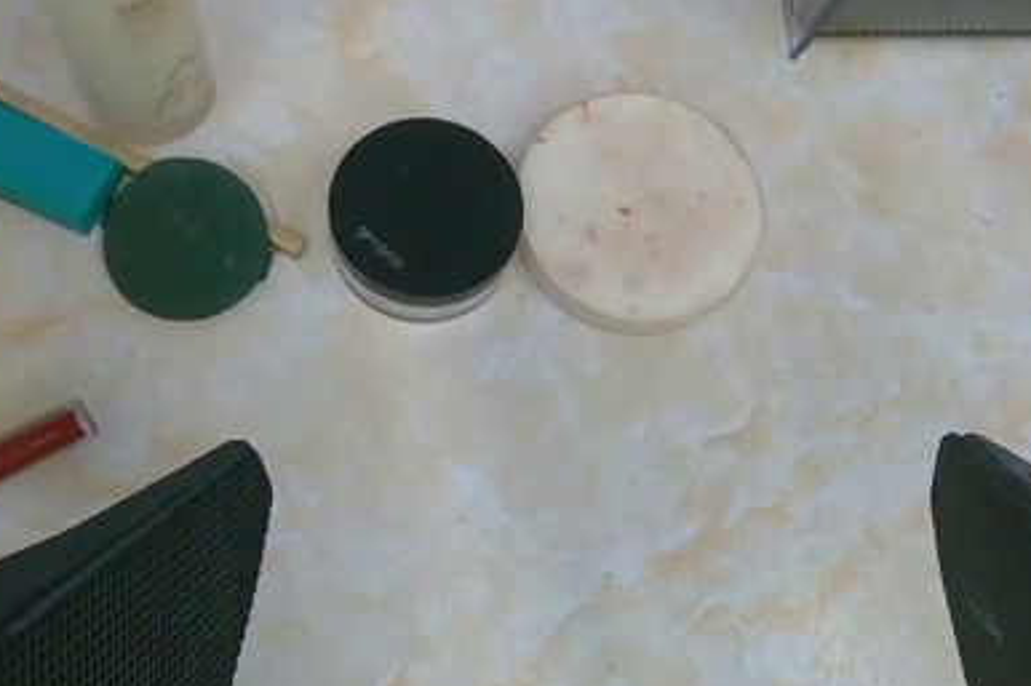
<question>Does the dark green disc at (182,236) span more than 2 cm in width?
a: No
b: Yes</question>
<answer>b</answer>
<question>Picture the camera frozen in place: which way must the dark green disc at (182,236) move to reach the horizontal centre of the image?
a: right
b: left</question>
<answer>a</answer>
